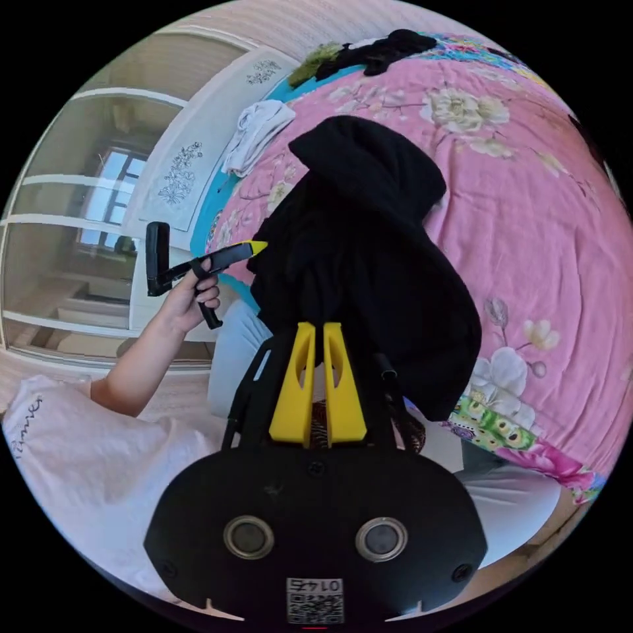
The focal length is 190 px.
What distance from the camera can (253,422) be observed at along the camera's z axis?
0.200ft

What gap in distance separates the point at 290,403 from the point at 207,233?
951 mm

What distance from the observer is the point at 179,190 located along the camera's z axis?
0.704 meters

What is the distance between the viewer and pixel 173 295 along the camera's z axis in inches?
8.96

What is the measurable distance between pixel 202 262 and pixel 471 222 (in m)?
0.330

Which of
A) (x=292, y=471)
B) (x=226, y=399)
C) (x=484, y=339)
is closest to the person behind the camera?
(x=292, y=471)

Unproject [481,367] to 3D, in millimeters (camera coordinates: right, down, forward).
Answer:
(152, 40, 130)

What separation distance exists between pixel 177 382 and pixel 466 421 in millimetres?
1699

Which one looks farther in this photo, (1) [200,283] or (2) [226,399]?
(2) [226,399]

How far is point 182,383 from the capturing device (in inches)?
48.29

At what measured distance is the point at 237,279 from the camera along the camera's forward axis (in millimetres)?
449

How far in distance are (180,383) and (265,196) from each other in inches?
59.25

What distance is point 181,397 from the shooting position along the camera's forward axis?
109.4 cm

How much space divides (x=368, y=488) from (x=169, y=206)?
1.305 metres

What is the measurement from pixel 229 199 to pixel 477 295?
0.781m

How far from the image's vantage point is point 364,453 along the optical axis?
0.156 feet

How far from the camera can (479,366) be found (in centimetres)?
13.2

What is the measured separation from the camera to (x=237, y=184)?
0.537 meters

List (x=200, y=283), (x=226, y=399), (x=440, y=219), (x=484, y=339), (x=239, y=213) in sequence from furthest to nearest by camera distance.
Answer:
1. (x=239, y=213)
2. (x=226, y=399)
3. (x=200, y=283)
4. (x=440, y=219)
5. (x=484, y=339)

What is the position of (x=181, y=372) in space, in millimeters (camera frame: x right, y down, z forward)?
(-1171, 404, 1303)

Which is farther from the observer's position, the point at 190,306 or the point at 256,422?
the point at 190,306

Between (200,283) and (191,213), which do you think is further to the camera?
(191,213)

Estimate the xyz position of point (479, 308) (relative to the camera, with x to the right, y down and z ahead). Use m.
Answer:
(0.146, -0.014, 0.131)
